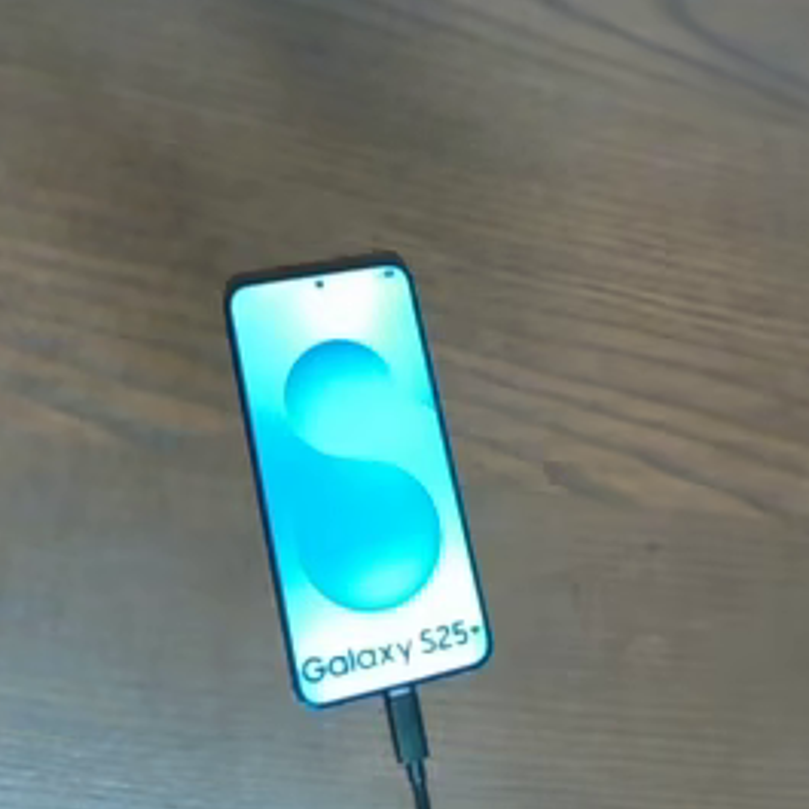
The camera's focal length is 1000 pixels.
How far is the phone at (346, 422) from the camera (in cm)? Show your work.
Actual size ≈ 16.1 cm
Opposite edges: (316, 263), (397, 686)
Size in the image = √((397 − 316)² + (686 − 263)²) = 431 px
Distance from the camera = focal length × actual size / size in the image = 1000 × 16.1 / 431 = 37.4 cm
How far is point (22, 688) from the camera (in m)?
0.337
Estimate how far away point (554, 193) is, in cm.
43.8
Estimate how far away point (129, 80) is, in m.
0.404
